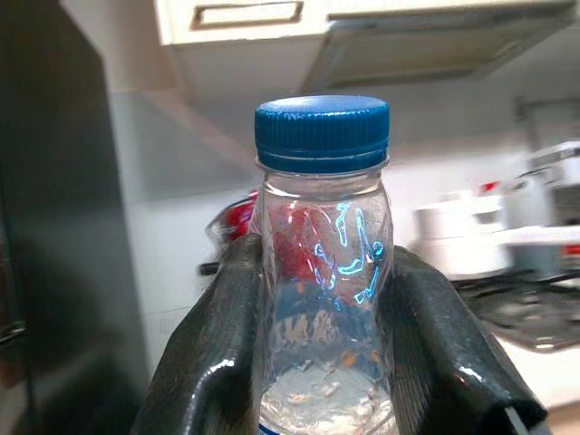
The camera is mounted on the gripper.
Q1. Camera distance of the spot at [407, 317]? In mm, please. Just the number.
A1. 69

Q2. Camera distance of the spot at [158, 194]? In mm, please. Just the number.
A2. 882

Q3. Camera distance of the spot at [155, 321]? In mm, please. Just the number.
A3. 880

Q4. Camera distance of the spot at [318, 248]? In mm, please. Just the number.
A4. 79

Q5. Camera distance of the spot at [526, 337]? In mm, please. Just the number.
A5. 530

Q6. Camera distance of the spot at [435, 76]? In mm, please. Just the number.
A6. 975

